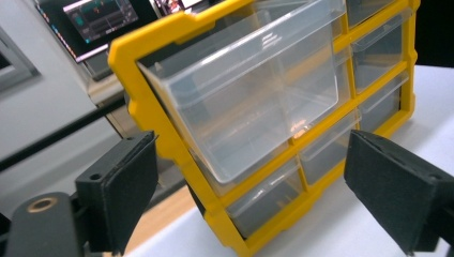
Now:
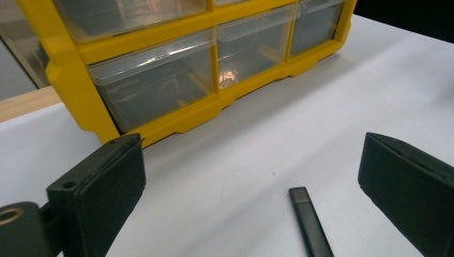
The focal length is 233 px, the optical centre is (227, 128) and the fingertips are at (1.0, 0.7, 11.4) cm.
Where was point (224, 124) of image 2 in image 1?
[318, 216]
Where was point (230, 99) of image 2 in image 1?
[319, 193]
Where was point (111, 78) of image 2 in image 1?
[239, 212]
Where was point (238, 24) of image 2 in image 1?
[313, 145]
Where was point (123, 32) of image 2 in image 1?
[242, 181]
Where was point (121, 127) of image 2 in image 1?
[243, 235]
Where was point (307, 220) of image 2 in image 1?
out of view
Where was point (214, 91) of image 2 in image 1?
[304, 190]
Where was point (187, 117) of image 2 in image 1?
[289, 217]
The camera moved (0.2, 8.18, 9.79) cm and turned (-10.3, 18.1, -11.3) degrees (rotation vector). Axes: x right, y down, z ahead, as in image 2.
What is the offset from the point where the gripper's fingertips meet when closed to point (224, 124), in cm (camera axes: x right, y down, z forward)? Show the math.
In image 1: (318, 216)
Lens distortion: small
Corrected for the turn = (318, 216) rotated by (10.3, -18.1, 11.3) degrees = (225, 175)
Disparity in y = 175 - 124 = 51 px
Pixels from centre = 175 - 128 = 47 px
Depth = (focal length · move down - pixels from centre · move ahead) / disparity = (233 · 8.18 - 47 · 9.79) / 51 = (1905.94 - 460.13) / 51 = 1445.81 / 51 = 28.3 cm
Right of the camera = (x - centre x) · depth / focal length = (224 - 227) · 28.3 / 233 = -0.4 cm
Down from the camera = (y - centre y) · depth / focal length = (124 - 128) · 28.3 / 233 = -0.5 cm
From the fingertips = (right, down, depth) - fingertips = (-0.4, -0.5, 28.3) - (1.0, 0.7, 11.4) = (-1.4, -1.2, 16.9) cm
Between the fingers? no
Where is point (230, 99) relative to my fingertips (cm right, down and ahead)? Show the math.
In image 1: (319, 193)
Lens distortion: small
Corrected for the turn = (319, 193) rotated by (10.3, -18.1, 11.3) degrees = (231, 155)
Disparity in y = 155 - 99 = 56 px
Pixels from centre = 155 - 128 = 27 px
Depth = (focal length · move down - pixels from centre · move ahead) / disparity = (233 · 8.18 - 27 · 9.79) / 56 = (1905.94 - 264.33) / 56 = 1641.61 / 56 = 29.3 cm
Right of the camera = (x - centre x) · depth / focal length = (230 - 227) · 29.3 / 233 = 0.4 cm
Down from the camera = (y - centre y) · depth / focal length = (99 - 128) · 29.3 / 233 = -3.6 cm
From the fingertips = (right, down, depth) - fingertips = (0.4, -3.6, 29.3) - (1.0, 0.7, 11.4) = (-0.6, -4.3, 17.9) cm
Between the fingers? no
